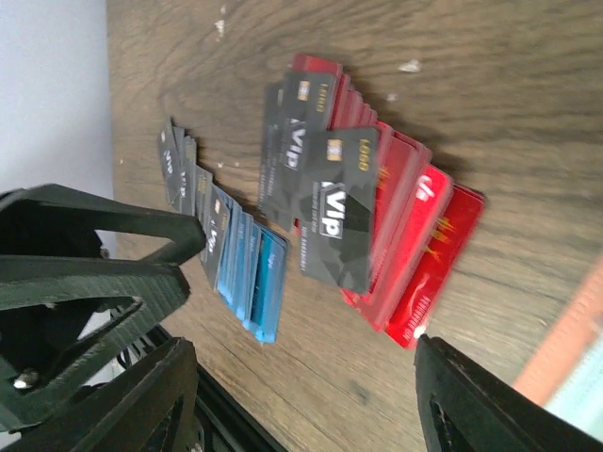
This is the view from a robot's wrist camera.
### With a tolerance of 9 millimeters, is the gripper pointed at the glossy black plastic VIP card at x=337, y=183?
no

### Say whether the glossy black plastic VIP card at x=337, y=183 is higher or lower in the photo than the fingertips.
higher

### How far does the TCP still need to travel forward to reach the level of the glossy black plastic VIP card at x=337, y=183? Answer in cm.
12.0 centimeters

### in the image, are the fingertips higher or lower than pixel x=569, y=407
higher

